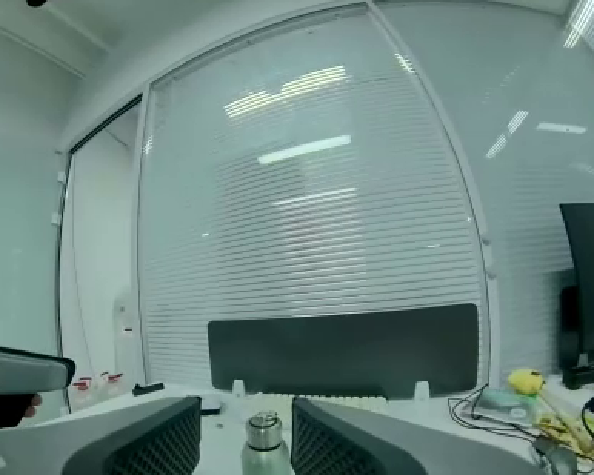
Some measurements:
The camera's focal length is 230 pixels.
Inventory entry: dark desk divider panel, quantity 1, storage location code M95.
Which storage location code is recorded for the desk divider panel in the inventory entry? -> The recorded storage location code is M95.
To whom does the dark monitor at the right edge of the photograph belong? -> The owner of the monitor cannot be determined from the photograph.
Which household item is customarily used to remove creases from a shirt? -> A clothes iron.
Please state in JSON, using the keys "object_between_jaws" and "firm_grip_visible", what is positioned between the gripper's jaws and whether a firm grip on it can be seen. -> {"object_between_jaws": "bottle with a metallic lid", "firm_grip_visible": false}
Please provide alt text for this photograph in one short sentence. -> A wide-angle view from a gripper shows a white work surface in front of a large glass partition with horizontal blinds.
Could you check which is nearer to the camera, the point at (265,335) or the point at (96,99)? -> point at (265,335)
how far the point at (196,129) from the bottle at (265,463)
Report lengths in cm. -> 112.4
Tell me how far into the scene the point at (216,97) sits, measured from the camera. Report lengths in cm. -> 95.4
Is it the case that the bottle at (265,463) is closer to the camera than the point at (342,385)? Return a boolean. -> true
